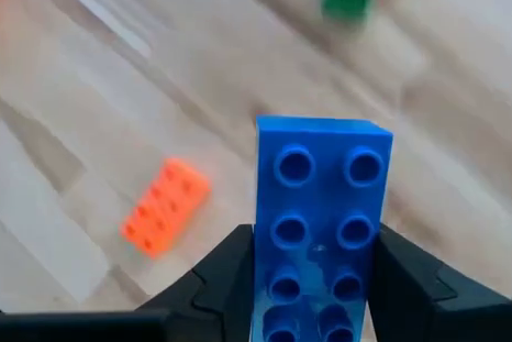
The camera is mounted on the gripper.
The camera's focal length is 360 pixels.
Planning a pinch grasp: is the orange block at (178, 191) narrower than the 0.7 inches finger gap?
no
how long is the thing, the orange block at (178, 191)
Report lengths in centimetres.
approx. 6.6 centimetres
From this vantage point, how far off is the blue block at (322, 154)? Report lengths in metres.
approx. 0.085 metres
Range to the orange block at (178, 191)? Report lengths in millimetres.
approx. 247 millimetres
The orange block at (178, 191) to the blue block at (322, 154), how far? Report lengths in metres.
approx. 0.180 metres
